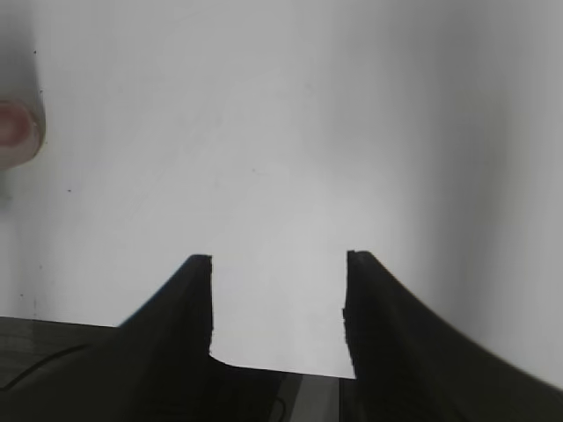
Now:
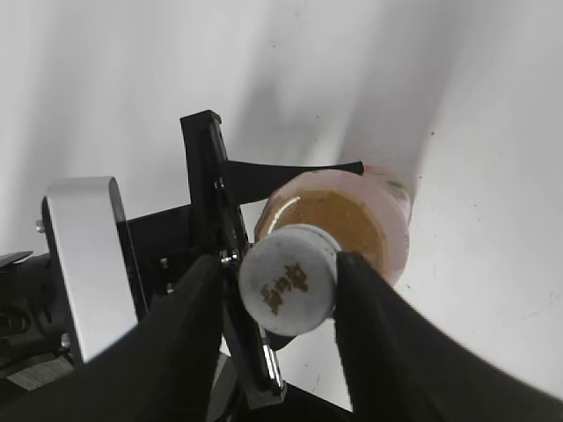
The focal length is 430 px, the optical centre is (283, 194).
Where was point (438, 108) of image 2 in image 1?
[47, 27]
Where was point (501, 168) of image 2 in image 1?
[105, 60]
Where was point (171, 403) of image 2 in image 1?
on the gripper
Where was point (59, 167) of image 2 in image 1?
out of view
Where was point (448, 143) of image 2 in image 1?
[63, 53]
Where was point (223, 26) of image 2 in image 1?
out of view
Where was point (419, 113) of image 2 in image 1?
[35, 36]
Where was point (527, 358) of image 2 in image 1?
[180, 213]
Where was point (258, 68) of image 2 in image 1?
out of view
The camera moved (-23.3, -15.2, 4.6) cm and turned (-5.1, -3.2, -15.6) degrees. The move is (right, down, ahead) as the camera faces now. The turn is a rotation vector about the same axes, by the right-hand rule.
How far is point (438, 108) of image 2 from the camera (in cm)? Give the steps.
In image 1: (47, 27)
Lens distortion: small
Corrected for the turn = (47, 27) rotated by (5.1, 3.2, 15.6) degrees = (126, -70)
Parallax in x = 126 − 438 = -312 px
Pixels from centre = 126 − 283 = -157 px
Depth = (focal length × move right − pixels from centre × move ahead) ÷ parallax = (430 × (-23.3) − (-157) × 4.6) ÷ (-312) = (-10019 − (-722.2)) ÷ (-312) = -9296.8 ÷ (-312) = 29.8 cm
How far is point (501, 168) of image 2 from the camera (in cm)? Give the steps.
In image 1: (105, 60)
Lens distortion: small
Corrected for the turn = (105, 60) rotated by (5.1, 3.2, 15.6) degrees = (174, -21)
Parallax in x = 174 − 501 = -327 px
Pixels from centre = 174 − 283 = -109 px
Depth = (focal length × move right − pixels from centre × move ahead) ÷ parallax = (430 × (-23.3) − (-109) × 4.6) ÷ (-327) = (-10019 − (-501.4)) ÷ (-327) = -9517.6 ÷ (-327) = 29.1 cm
